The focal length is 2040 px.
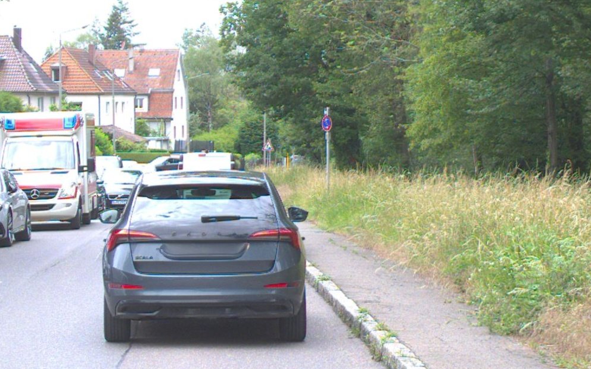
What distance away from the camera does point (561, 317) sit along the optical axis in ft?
50.2

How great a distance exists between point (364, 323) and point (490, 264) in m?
2.88

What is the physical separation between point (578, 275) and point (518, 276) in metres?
1.55

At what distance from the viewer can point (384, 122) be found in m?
77.2

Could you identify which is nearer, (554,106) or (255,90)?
(554,106)

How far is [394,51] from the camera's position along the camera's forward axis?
67.5 metres

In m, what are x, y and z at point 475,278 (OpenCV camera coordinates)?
(1.94, 1.01, 22.18)

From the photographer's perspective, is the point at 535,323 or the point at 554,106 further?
the point at 554,106

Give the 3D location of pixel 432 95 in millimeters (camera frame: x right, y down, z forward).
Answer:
(3652, -2349, 54419)

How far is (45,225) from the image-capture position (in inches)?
1630

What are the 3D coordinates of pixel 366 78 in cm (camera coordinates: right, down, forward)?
(233, -348, 6764)

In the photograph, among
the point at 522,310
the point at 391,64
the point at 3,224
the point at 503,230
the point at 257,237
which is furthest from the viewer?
the point at 391,64

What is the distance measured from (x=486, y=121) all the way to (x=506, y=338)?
33704mm

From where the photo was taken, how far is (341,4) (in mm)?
57553

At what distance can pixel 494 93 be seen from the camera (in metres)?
45.1

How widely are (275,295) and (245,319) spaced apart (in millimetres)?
314

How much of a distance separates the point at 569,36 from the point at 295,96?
46.4 metres

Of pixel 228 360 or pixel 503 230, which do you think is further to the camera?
pixel 503 230

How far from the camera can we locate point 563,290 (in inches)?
644

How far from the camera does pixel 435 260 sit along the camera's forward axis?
26800 mm

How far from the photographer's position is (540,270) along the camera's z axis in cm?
1808

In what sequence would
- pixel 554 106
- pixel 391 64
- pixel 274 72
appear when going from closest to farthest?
pixel 554 106 < pixel 391 64 < pixel 274 72

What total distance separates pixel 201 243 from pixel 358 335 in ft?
8.90
